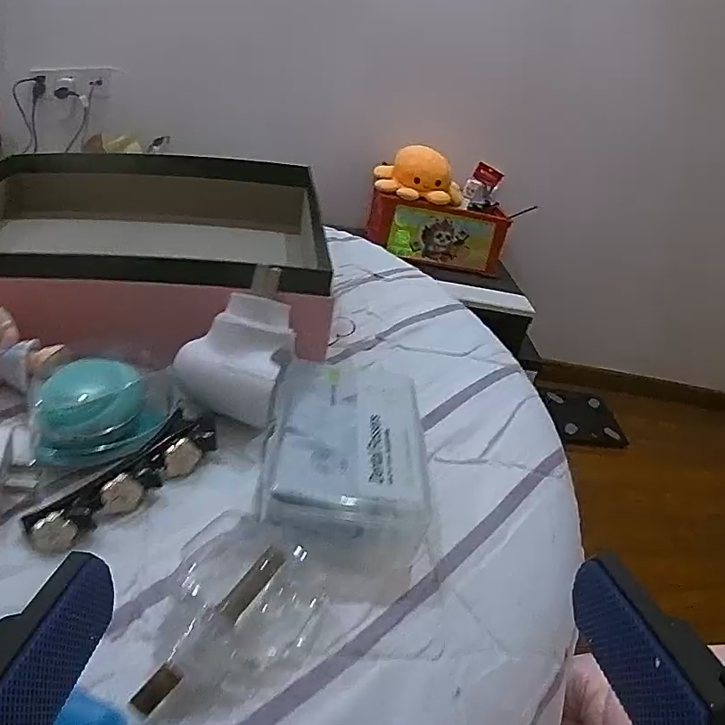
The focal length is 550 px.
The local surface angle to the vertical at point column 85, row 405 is 75 deg.
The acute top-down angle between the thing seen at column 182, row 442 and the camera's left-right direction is 58 deg.
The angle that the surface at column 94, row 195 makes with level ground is 77 deg.
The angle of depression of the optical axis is 32 deg.
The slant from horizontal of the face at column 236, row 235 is 2 deg.
